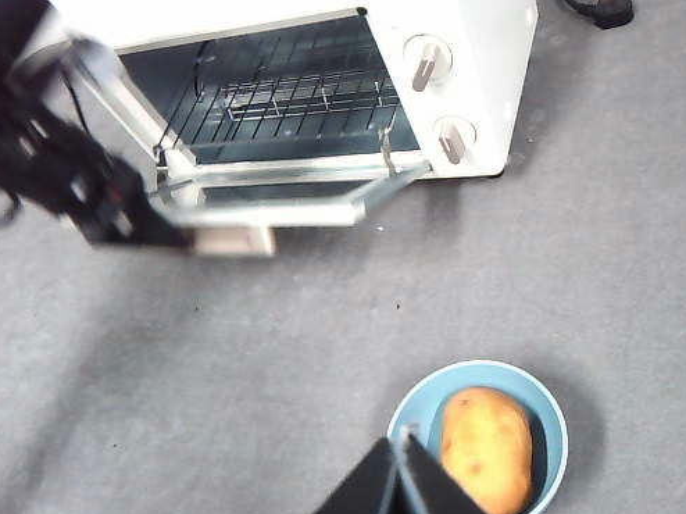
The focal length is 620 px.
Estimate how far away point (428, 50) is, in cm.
44.1
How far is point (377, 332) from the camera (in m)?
0.542
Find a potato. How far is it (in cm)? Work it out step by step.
Location: (485, 435)
Edges: (442, 454), (531, 454)
Apparent size = 531 - 442 = 89 px
True size ≈ 5.8 cm
Depth = focal length × true size / apparent size = 620 × 5.8 / 89 = 40.4 cm
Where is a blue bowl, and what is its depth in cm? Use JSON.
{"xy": [421, 409], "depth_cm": 45.5}
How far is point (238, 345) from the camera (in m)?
0.585
